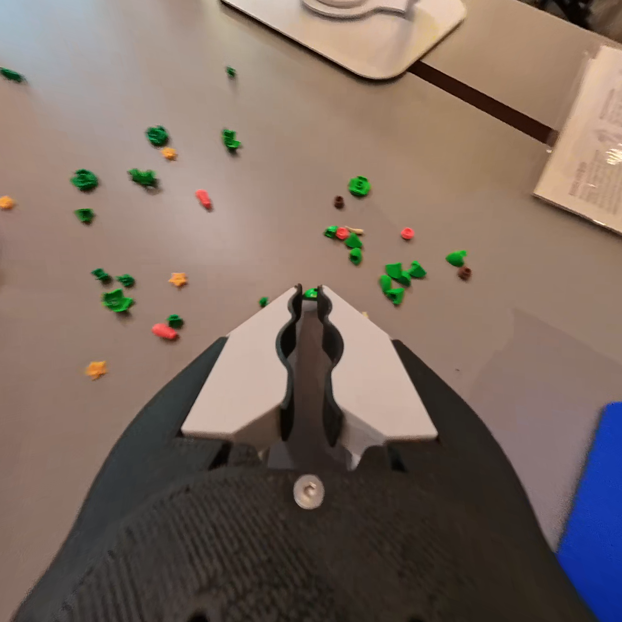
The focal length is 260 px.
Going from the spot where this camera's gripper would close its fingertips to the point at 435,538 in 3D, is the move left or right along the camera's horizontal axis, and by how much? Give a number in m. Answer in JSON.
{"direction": "right", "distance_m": 0.021}

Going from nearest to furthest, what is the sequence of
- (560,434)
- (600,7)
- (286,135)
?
(560,434)
(286,135)
(600,7)

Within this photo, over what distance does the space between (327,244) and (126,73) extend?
0.25 m

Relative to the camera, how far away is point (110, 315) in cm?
15.9

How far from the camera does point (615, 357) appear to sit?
0.509 ft

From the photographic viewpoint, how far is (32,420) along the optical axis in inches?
5.50

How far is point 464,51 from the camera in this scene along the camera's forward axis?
25.0 centimetres

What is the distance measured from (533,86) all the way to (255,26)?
0.27m

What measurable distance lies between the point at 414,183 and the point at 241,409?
20.1cm

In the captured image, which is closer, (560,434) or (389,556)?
(389,556)

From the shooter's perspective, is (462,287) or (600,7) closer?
(462,287)

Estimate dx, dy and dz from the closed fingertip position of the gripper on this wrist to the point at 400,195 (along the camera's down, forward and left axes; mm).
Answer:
(-71, 40, -66)

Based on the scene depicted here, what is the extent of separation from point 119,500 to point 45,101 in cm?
32.6

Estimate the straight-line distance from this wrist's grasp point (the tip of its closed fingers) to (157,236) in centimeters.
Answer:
11.4

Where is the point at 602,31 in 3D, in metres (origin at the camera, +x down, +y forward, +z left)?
(-1.559, 1.454, -1.622)

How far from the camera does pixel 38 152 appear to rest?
200 millimetres

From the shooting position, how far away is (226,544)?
1.70 inches

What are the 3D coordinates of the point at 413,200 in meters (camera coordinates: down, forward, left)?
(-0.081, 0.192, -0.076)

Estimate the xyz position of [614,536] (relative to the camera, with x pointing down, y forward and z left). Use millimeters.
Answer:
(92, 106, -123)

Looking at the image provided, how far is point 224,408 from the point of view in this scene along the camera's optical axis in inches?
2.74

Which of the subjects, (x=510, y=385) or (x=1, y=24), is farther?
(x=1, y=24)

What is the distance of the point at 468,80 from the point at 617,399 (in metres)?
0.28

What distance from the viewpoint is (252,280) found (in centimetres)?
16.9

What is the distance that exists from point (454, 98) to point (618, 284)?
0.19m

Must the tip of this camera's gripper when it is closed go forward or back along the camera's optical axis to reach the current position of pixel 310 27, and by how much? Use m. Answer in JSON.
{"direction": "forward", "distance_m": 0.099}

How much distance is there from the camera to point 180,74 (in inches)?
9.14

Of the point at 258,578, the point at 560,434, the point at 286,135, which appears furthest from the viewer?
the point at 286,135
